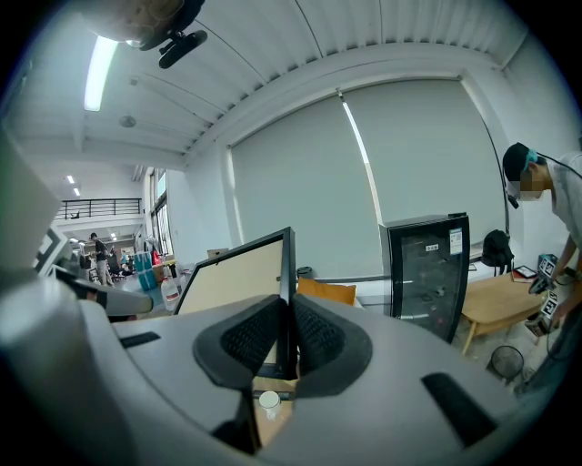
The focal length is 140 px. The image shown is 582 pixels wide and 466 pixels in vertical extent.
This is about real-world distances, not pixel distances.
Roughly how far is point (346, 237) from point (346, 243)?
64mm

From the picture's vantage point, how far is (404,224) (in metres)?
0.510

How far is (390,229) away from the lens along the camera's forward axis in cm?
50.3

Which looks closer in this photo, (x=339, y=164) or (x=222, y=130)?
(x=339, y=164)

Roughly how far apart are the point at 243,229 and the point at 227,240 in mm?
257

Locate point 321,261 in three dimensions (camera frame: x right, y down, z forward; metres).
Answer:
(0.317, 0.347, 1.424)

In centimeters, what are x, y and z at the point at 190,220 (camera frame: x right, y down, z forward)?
(-179.8, -15.2, 209.7)

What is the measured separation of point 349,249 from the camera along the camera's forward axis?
1.294 m

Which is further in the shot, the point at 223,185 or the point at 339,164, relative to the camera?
the point at 223,185

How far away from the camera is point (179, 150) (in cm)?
176.5

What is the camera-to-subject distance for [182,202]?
2.191 metres

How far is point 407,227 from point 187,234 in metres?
2.973

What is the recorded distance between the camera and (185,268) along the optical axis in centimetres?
198.5

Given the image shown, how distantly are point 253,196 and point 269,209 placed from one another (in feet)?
1.016

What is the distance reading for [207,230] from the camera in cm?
189.2

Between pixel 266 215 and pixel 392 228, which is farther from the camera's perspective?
pixel 266 215

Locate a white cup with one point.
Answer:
(269, 401)

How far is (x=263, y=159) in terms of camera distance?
1.567m
